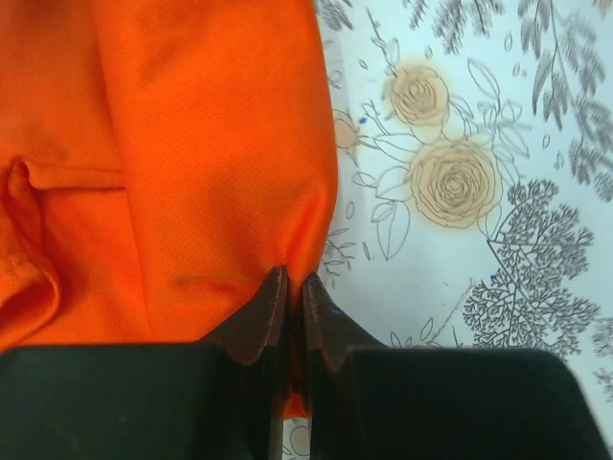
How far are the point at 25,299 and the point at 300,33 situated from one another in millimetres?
143

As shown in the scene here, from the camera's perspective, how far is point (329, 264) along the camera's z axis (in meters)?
0.161

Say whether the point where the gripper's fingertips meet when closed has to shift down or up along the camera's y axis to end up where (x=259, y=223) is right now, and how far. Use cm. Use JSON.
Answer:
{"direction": "up", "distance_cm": 2.1}

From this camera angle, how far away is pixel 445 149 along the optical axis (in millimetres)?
164

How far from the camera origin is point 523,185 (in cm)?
16.5

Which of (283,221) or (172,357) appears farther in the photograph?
(283,221)

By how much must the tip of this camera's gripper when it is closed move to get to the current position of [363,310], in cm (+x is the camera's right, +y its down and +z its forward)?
(2.9, 1.5, 1.1)

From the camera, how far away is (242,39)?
0.135 m

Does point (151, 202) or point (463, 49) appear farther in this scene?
point (463, 49)

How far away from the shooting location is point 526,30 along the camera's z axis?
0.167 m

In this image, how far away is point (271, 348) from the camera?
0.265 feet

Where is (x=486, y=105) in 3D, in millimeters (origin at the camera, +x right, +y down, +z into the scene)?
(83, -57, 165)

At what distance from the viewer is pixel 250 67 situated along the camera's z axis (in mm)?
134

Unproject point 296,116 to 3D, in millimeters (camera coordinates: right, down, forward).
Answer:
(-1, -42, 136)

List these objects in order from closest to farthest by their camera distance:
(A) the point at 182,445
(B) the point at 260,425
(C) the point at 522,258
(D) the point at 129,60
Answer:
(A) the point at 182,445
(B) the point at 260,425
(D) the point at 129,60
(C) the point at 522,258

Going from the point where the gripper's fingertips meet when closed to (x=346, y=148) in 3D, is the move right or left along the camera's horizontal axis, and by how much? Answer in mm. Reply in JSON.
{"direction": "right", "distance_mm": 22}

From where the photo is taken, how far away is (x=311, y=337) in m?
0.087

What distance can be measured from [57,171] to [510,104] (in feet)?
0.621

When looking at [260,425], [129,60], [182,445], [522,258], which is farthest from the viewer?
[522,258]

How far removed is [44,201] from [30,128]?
0.089 feet

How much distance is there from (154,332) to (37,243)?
5.7 centimetres

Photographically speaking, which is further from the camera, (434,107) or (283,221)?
(434,107)

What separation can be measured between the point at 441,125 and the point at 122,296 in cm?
15.1

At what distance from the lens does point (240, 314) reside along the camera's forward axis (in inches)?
3.81

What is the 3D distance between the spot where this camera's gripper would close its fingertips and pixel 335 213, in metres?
0.034

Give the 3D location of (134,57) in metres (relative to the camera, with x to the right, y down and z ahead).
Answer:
(-0.057, -0.061, 0.130)

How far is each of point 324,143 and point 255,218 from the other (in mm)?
38
